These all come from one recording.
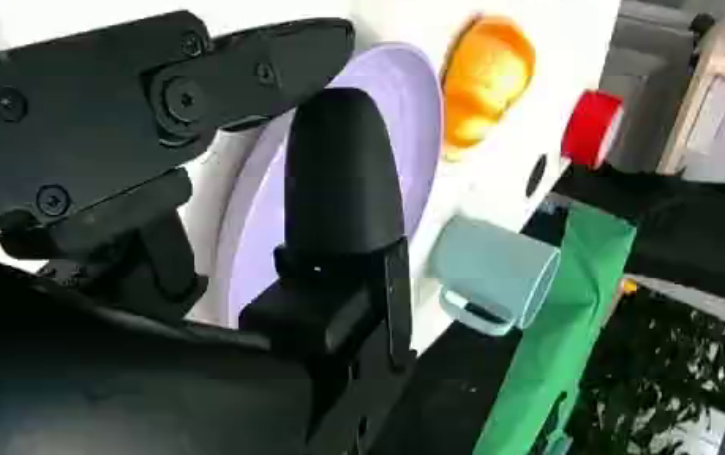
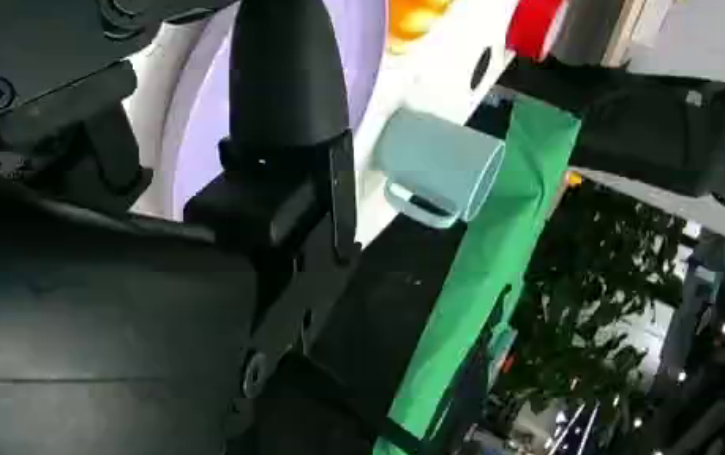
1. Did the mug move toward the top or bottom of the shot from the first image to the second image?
Top
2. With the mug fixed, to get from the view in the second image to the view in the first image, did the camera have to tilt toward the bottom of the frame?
No
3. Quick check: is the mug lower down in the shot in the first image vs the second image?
Yes
